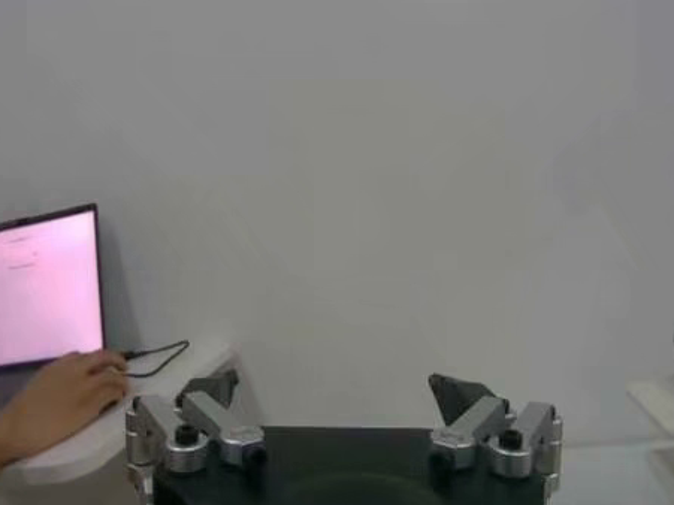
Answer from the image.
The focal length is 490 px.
From where this photo was taken, how far away is pixel (157, 218)? Round it.
around 77 cm

Do you think pixel (600, 253) or the laptop at (12, 292) is closer to the camera?
pixel (600, 253)

How far away from the viewer does pixel (647, 321) sit? Round it.
around 64 cm

Camera distance of pixel (39, 123)? Round it.
around 80 cm

